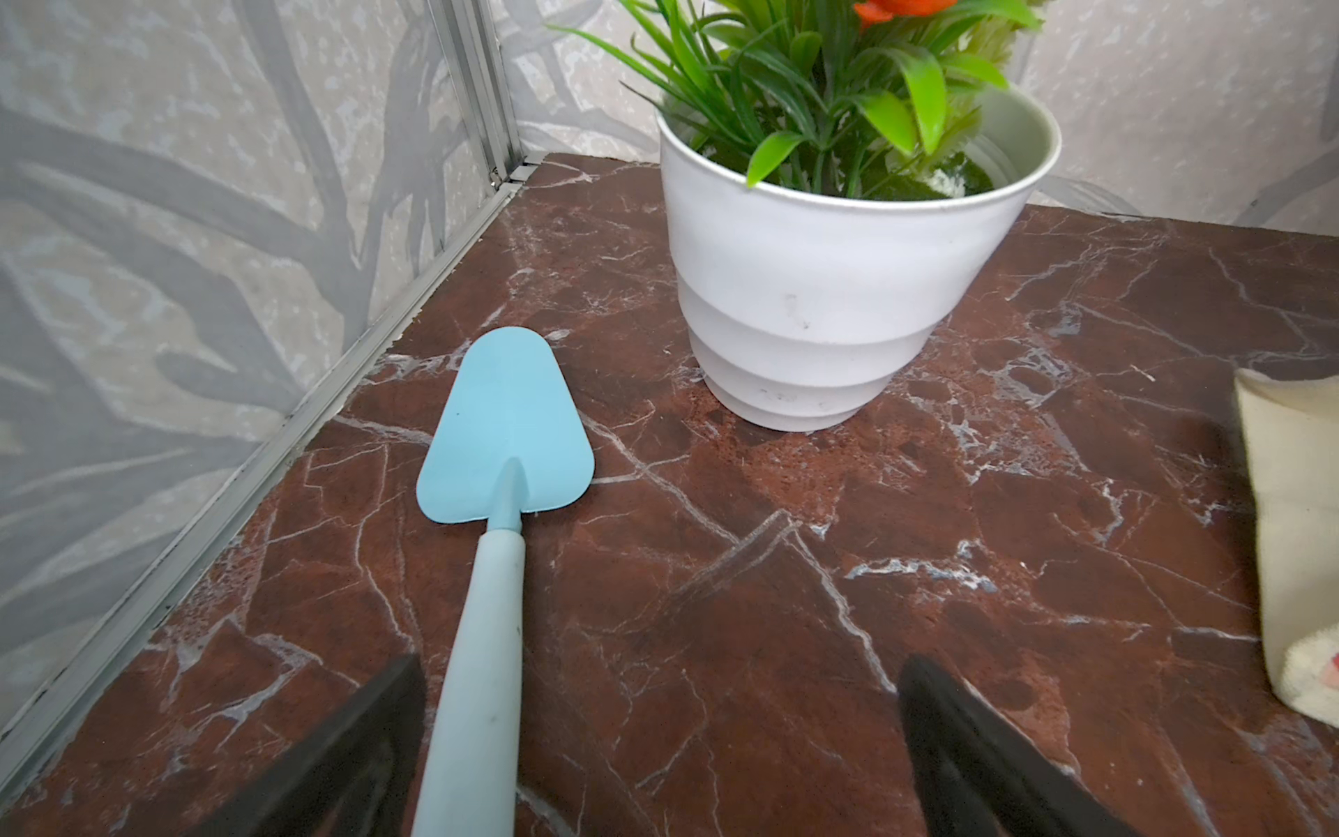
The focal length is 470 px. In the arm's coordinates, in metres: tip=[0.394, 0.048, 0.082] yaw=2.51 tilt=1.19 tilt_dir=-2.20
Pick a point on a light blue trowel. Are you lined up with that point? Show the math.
Light blue trowel: at (508, 420)
Going straight down, the gripper lands at: (670, 744)
Gap right in the picture ≈ -0.072 m
Gap up in the picture ≈ 0.113 m
Picture right, in the arm's axes = (cos(yaw), sin(yaw)) = (cos(2.51), sin(2.51)) = (-0.807, 0.590)
Picture up, in the arm's axes = (-sin(yaw), cos(yaw)) = (-0.590, -0.807)
Move = gap right · picture right + gap up · picture up = -0.072 · (-0.807, 0.590) + 0.113 · (-0.590, -0.807) = (-0.009, -0.134) m
New position = tip + move = (0.394, 0.048) + (-0.009, -0.134) = (0.385, -0.086) m
Length of the move = √((-0.009)² + (-0.134)²) = 0.134 m
Lined up (within 0.02 m)? 0.134 ≥ 0.02, so no
